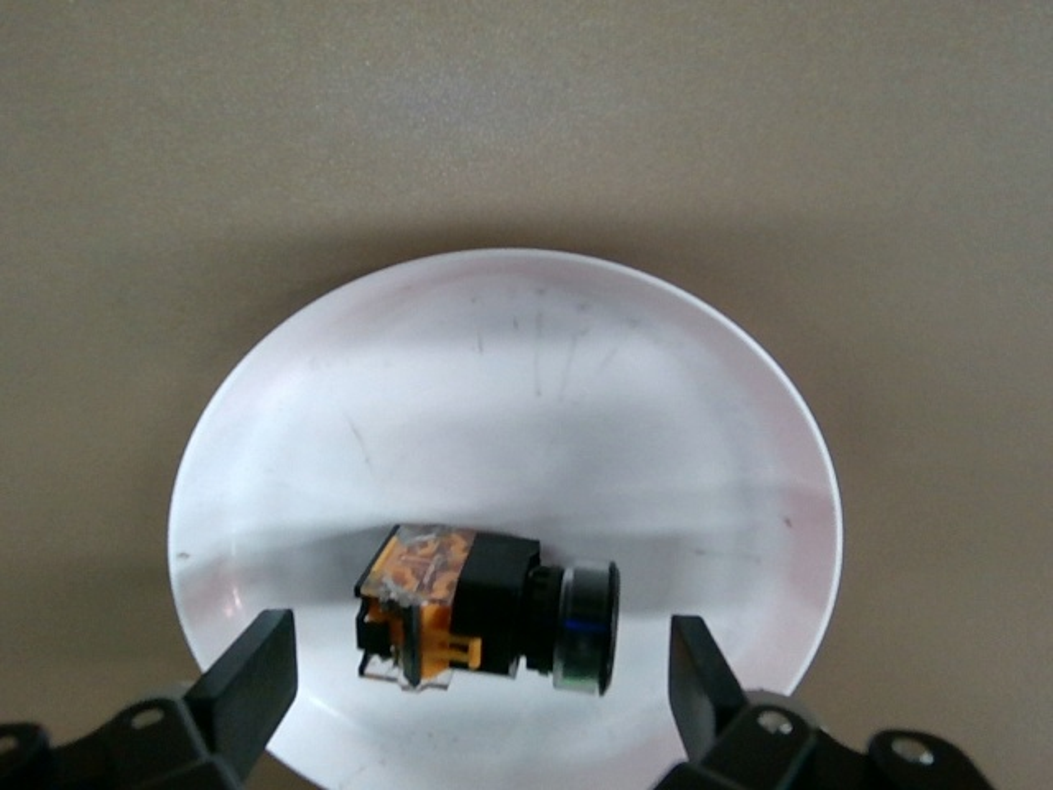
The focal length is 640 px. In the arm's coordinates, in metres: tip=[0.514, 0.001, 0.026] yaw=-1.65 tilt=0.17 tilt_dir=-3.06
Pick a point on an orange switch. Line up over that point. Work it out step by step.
Orange switch: at (479, 618)
Where the gripper would land: (488, 629)
Error right in the image ≈ -0.002 m
Error up in the image ≈ 0.005 m
Image right, in the arm's axes = (cos(yaw), sin(yaw)) = (cos(-1.65), sin(-1.65)) = (-0.079, -0.997)
Image up, in the arm's axes = (-sin(yaw), cos(yaw)) = (0.997, -0.079)
Move = error right * image right + error up * image up = -0.002 * (-0.079, -0.997) + 0.005 * (0.997, -0.079) = (0.005, 0.002) m
Goal = tip + move = (0.514, 0.001) + (0.005, 0.002) = (0.519, 0.003) m
Distance to move = sqrt(0.005^2 + 0.002^2) = 0.005 m
Lined up before moving (within 0.02 m)? 0.005 < 0.02, so yes
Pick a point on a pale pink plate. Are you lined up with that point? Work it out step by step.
Pale pink plate: at (494, 379)
Where the gripper would land: (488, 629)
Error right in the image ≈ 0.002 m
Error up in the image ≈ 0.058 m
Image right, in the arm's axes = (cos(yaw), sin(yaw)) = (cos(-1.65), sin(-1.65)) = (-0.079, -0.997)
Image up, in the arm's axes = (-sin(yaw), cos(yaw)) = (0.997, -0.079)
Move = error right * image right + error up * image up = 0.002 * (-0.079, -0.997) + 0.058 * (0.997, -0.079) = (0.058, -0.007) m
Goal = tip + move = (0.514, 0.001) + (0.058, -0.007) = (0.572, -0.006) m
Distance to move = sqrt(0.058^2 + (-0.007)^2) = 0.058 m
Lined up (within 0.02 m)? 0.058 >= 0.02, so no
